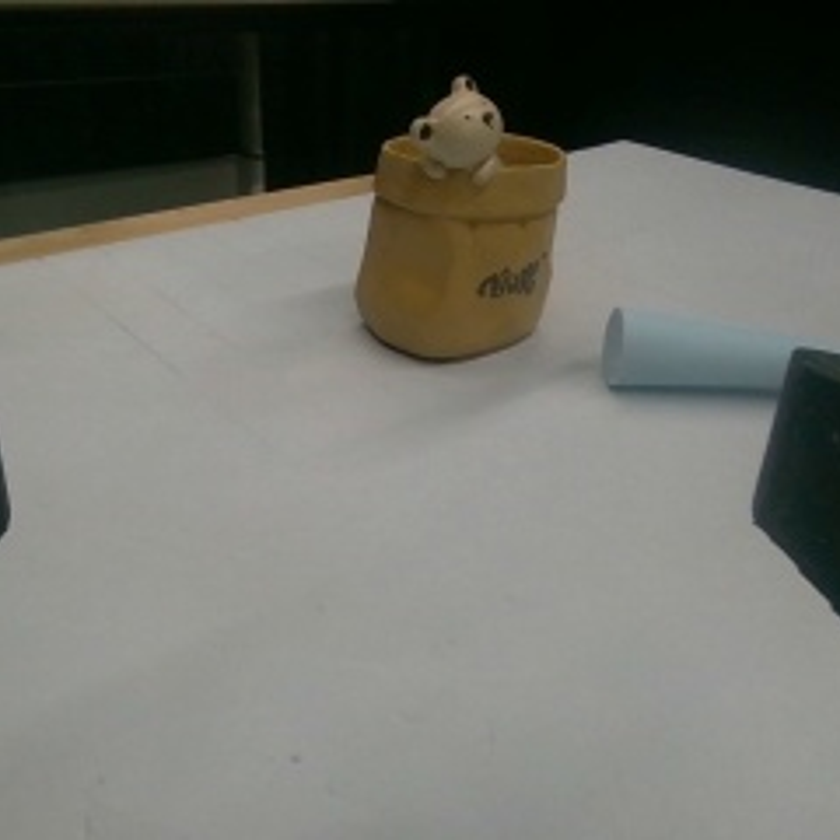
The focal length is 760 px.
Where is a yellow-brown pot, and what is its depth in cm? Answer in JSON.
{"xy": [460, 246], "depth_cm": 28.8}
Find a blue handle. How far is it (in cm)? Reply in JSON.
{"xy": [698, 351], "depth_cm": 28.6}
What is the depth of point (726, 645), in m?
0.19
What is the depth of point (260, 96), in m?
1.80
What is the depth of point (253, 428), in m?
0.27
